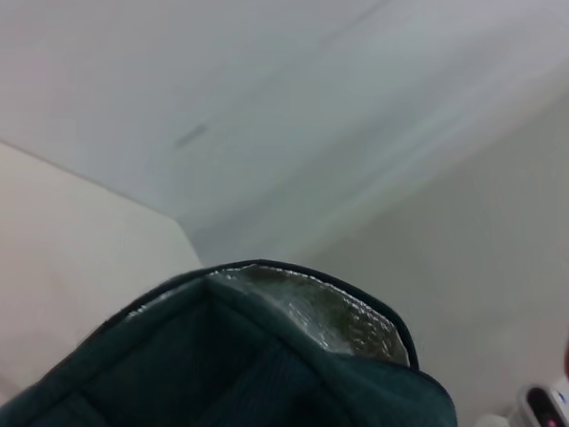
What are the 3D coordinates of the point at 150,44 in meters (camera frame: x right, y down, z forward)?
(-0.123, -0.155, 0.538)

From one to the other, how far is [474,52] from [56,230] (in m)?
0.75

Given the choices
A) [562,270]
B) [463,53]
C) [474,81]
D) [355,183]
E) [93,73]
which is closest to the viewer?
[93,73]

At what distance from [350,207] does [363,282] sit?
1.238 ft

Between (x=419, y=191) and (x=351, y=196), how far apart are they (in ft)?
1.49

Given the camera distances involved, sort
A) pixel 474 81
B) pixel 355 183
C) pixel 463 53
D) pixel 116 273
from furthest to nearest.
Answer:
pixel 355 183, pixel 474 81, pixel 463 53, pixel 116 273

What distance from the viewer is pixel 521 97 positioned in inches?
56.36

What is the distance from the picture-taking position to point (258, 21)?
1.951 feet

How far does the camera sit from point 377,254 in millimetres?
1775

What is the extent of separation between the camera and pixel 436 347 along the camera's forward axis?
1.73 metres

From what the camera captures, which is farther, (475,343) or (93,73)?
(475,343)

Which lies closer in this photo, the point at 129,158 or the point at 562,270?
the point at 129,158

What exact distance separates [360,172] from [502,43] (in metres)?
0.38

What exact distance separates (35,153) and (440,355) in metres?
1.43

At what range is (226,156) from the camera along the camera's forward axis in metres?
0.83

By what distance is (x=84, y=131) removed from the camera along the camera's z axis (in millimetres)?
601

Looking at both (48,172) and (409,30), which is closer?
(48,172)

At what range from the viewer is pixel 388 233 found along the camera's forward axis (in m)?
1.78

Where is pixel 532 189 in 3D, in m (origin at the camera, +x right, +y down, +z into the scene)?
(0.728, -0.071, 1.724)

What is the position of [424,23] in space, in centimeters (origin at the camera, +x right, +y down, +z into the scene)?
(19.0, -25.8, 79.7)

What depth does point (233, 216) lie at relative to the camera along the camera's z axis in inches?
41.92

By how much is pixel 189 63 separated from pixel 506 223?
1.37 meters

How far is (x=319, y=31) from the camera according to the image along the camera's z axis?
2.211ft
